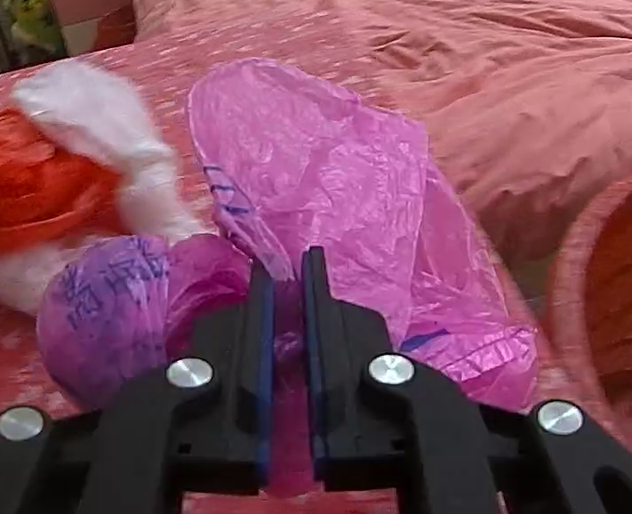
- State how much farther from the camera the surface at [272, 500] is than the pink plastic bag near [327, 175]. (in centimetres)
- Around 5.2 cm, I think.
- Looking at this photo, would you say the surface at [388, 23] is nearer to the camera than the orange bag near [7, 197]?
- no
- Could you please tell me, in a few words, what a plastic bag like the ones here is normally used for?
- Carrying or storing things
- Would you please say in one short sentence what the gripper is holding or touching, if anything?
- The gripper appears to be holding a pink plastic bag between its jaws.
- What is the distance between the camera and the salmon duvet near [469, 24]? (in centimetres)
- About 104.5 cm from the camera.
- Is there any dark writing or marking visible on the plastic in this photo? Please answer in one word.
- Yes
